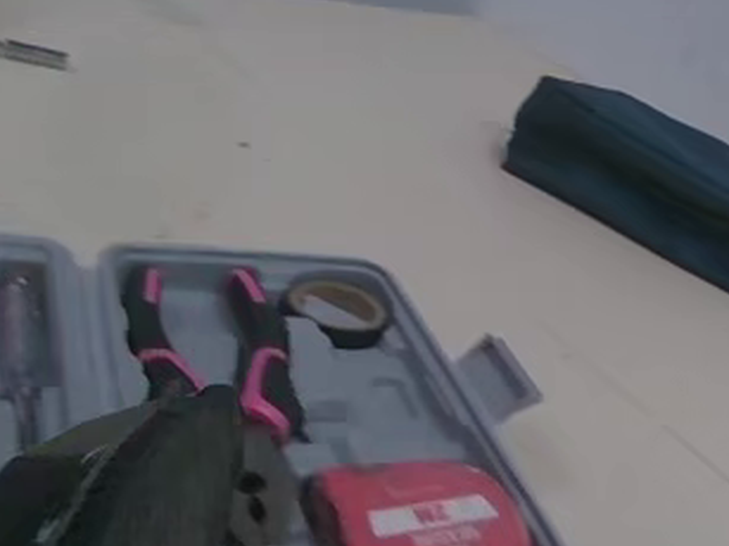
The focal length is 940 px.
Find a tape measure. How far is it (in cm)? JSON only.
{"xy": [428, 535], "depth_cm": 26.6}
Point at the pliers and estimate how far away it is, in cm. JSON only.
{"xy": [264, 376], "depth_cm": 31.2}
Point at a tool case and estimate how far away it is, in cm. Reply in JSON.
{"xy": [385, 404], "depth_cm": 33.6}
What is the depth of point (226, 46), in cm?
68.1
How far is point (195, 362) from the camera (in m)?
0.322
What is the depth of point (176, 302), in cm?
35.2
